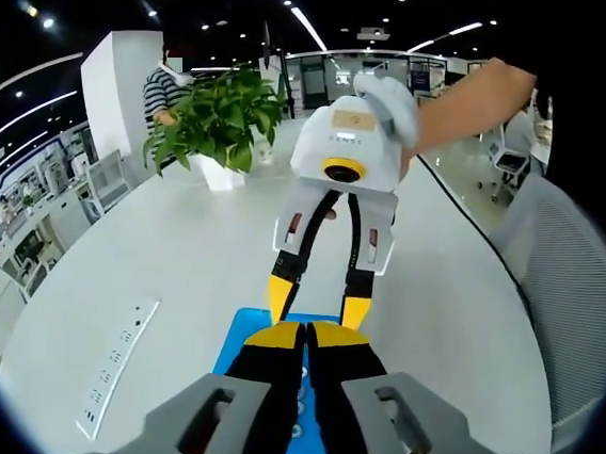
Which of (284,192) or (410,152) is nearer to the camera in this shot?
(410,152)

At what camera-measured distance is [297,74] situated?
515.6 cm

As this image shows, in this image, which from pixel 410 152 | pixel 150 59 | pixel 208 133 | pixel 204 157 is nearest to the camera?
pixel 410 152

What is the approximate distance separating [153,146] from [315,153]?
51.4cm

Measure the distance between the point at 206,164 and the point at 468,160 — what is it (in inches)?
142.36

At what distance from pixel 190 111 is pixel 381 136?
503 millimetres

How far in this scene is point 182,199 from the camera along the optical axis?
610 millimetres

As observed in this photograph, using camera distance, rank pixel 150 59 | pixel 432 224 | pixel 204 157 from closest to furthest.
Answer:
pixel 432 224
pixel 204 157
pixel 150 59

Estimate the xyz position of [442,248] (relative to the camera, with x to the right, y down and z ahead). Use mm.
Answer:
(235, 39, 328)

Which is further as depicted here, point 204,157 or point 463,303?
point 204,157

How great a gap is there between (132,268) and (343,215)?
460 millimetres

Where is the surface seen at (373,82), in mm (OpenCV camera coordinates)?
(46, -93, 118)

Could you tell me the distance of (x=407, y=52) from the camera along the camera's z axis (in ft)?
13.177

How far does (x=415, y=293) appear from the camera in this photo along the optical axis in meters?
0.270

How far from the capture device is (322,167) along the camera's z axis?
0.447ft

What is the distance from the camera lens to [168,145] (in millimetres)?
440

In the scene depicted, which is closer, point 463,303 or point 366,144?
point 366,144

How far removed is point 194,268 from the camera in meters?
0.363

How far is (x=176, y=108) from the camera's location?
0.484 m

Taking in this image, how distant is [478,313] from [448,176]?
265.2 centimetres

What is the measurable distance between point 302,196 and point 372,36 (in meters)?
6.078

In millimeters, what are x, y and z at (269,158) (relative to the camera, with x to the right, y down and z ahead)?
(-117, -239, 752)

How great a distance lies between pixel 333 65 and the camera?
191.04 inches
